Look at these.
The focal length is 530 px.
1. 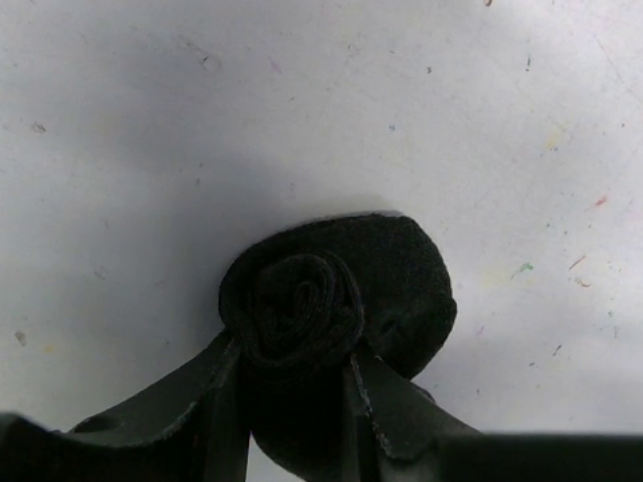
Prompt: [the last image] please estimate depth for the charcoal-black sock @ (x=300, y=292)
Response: approx. 131 millimetres

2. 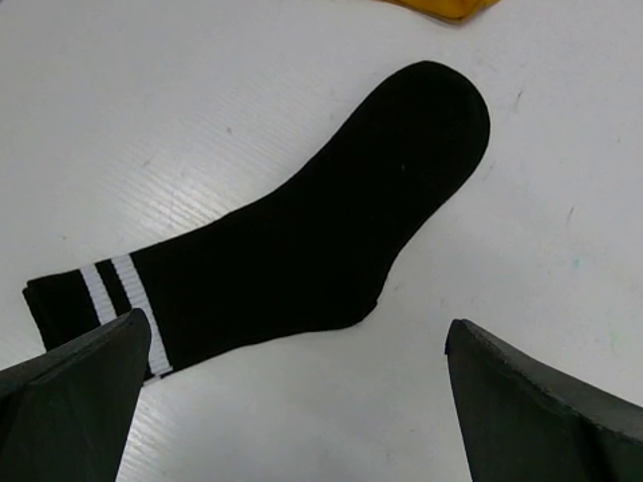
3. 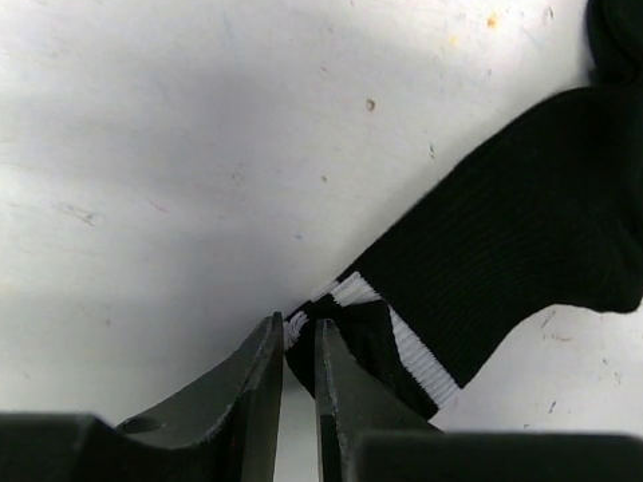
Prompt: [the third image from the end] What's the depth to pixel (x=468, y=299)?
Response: approx. 194 millimetres

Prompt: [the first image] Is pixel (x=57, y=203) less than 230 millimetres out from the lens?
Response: yep

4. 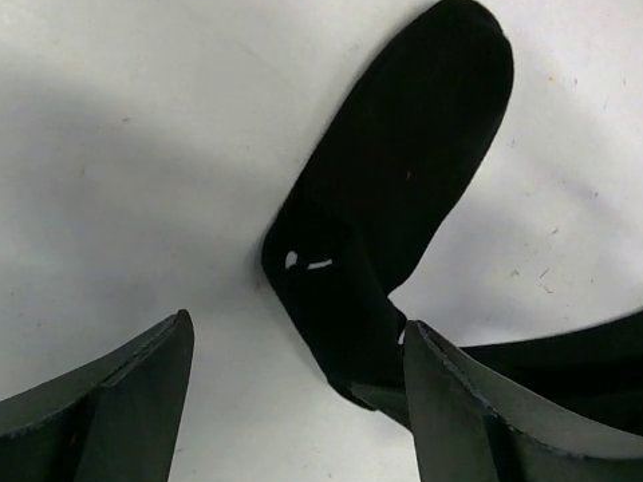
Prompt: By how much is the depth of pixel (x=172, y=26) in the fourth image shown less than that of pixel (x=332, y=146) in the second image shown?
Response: 162 millimetres

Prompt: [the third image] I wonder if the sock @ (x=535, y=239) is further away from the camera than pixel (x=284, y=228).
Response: yep

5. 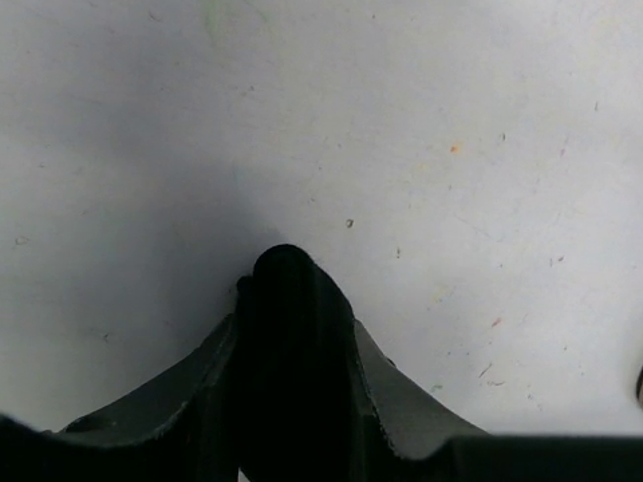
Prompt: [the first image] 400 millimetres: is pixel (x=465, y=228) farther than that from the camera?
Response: nope

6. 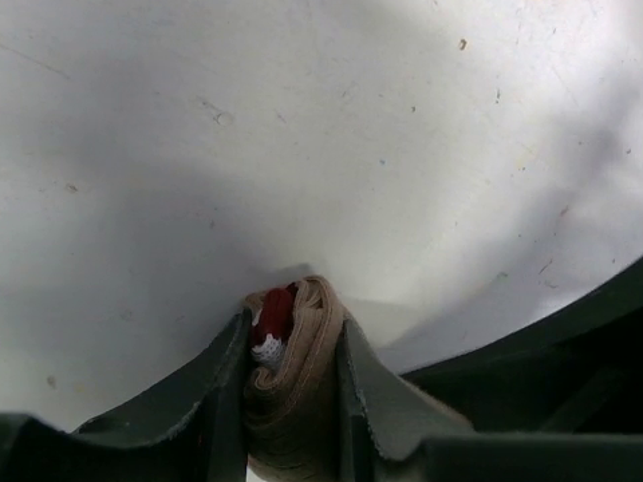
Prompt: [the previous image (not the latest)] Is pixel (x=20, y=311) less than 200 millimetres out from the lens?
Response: yep

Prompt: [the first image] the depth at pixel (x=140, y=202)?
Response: approx. 120 millimetres

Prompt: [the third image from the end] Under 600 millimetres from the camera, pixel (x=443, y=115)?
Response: yep

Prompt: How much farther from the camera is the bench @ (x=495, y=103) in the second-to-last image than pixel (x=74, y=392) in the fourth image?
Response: 85 millimetres

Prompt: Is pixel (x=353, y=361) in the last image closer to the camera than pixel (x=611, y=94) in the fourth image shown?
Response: yep

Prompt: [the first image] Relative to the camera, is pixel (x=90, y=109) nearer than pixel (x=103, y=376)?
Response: yep

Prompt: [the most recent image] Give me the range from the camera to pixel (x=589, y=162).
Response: approx. 216 millimetres

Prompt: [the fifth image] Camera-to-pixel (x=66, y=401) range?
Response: approx. 135 millimetres

